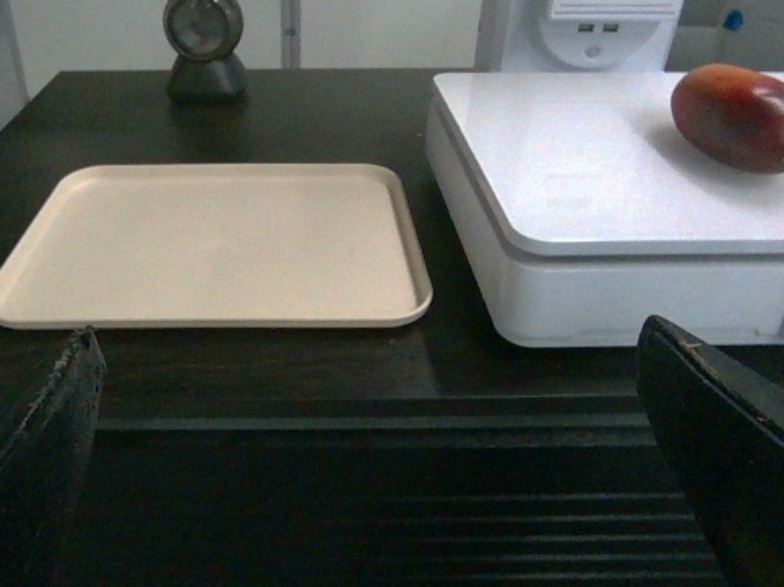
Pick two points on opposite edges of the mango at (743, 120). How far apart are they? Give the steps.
True span ≈ 6.4 cm
Edges: (730, 165), (758, 72)
Apparent span = sqrt((758 - 730)^2 + (165 - 72)^2) = 97 px
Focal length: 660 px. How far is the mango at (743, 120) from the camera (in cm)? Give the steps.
Distance = focal length * true span / apparent span = 660 * 6.4 / 97 = 43.5 cm
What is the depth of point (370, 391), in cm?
38.2
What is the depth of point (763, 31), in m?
0.662
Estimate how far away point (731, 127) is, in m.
0.405
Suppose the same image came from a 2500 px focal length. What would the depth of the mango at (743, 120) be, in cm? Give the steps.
Distance = focal length * true span / apparent span = 2500 * 6.4 / 97 = 164.9 cm
